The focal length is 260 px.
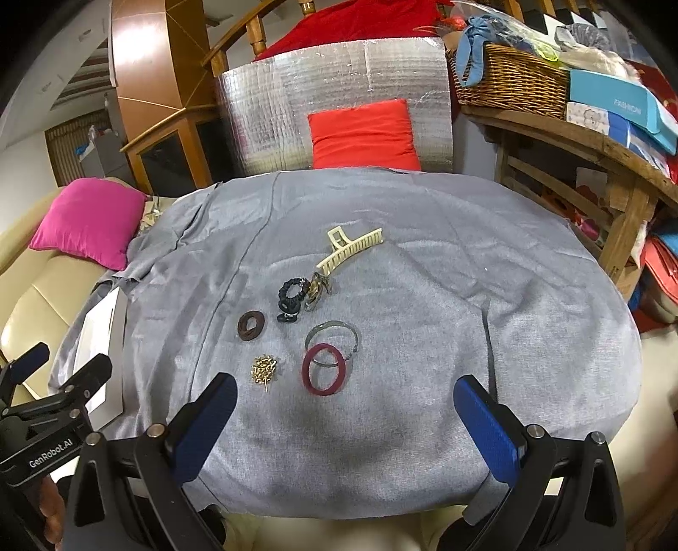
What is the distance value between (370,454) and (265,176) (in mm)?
828

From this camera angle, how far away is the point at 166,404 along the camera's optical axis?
0.281 m

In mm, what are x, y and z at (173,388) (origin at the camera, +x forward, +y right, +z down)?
(297, -237, 125)

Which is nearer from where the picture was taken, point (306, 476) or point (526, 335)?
point (306, 476)

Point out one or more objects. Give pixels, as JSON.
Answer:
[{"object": "silver bangle", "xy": [332, 337]}]

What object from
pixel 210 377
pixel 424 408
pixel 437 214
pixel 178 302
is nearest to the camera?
pixel 424 408

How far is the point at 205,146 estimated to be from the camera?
34.28 inches

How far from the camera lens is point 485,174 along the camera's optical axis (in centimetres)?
99.0

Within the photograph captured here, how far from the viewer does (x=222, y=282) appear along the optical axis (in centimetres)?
45.3

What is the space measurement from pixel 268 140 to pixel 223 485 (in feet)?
4.011

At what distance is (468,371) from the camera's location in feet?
0.841

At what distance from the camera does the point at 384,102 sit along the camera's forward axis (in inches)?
32.40

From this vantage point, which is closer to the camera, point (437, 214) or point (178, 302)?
point (178, 302)

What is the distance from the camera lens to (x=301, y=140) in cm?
99.2

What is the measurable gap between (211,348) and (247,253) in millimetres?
255

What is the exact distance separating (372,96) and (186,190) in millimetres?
896

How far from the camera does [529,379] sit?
22.1cm

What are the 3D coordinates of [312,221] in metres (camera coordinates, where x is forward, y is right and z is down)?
(0.587, -0.070, -0.181)
